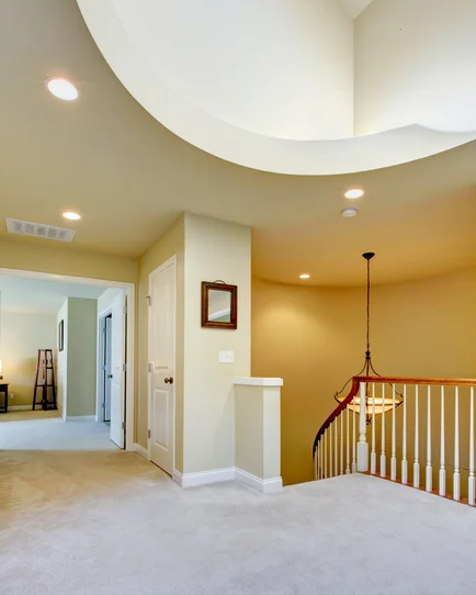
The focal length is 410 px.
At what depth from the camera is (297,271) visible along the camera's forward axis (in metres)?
6.14

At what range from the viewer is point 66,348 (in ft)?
26.7

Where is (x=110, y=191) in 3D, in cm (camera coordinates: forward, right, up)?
(323, -101, 84)

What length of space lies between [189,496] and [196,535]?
70cm

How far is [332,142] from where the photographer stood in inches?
115

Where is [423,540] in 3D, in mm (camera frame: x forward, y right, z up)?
(2493, 1130, -1476)

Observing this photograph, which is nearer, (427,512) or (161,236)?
(427,512)

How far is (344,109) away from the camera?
343 cm

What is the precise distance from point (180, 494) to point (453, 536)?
195 centimetres

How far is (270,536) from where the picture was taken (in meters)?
2.52

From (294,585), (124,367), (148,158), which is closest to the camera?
(294,585)

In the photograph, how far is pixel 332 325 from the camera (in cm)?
742

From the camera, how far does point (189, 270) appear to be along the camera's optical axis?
3.69 meters

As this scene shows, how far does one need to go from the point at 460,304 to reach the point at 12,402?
985 centimetres

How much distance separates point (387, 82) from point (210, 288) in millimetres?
2211

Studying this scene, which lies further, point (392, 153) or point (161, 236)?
point (161, 236)

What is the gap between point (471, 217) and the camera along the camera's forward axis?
380 centimetres

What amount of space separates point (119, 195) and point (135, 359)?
2356mm

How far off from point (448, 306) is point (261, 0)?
491cm

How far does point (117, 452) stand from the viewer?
190 inches

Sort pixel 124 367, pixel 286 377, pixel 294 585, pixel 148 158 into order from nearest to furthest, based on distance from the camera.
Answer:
pixel 294 585 < pixel 148 158 < pixel 124 367 < pixel 286 377

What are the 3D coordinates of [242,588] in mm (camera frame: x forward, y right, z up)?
(1954, 24, -1384)
